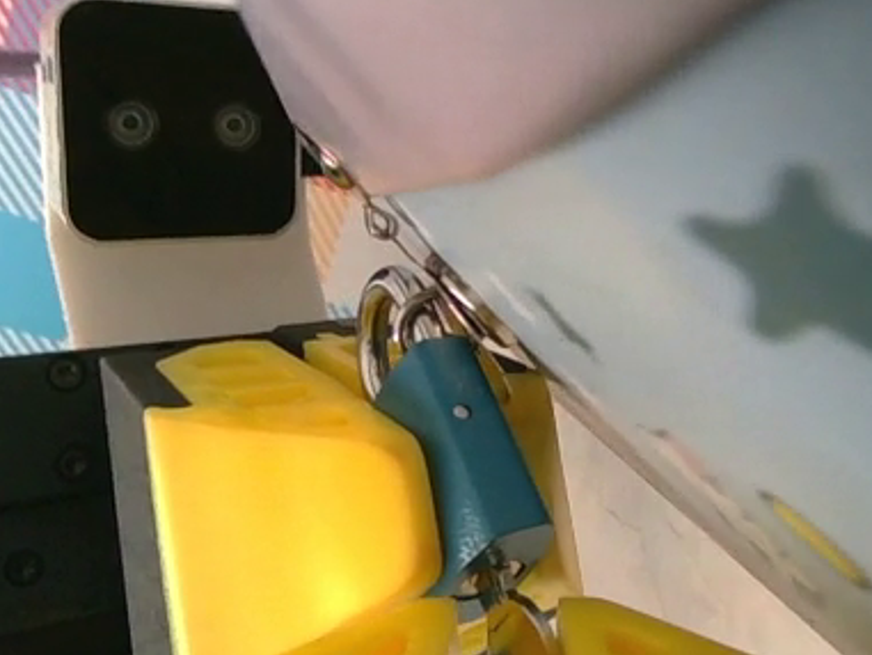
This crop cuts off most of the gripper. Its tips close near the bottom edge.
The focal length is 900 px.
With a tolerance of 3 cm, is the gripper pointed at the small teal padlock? Yep.
